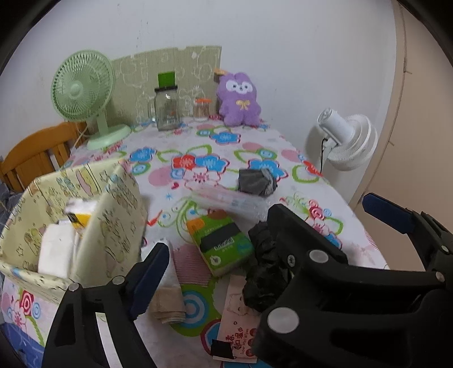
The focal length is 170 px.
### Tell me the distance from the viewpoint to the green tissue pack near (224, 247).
Around 17.8 cm.

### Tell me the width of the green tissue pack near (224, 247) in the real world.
Around 5.1 cm.

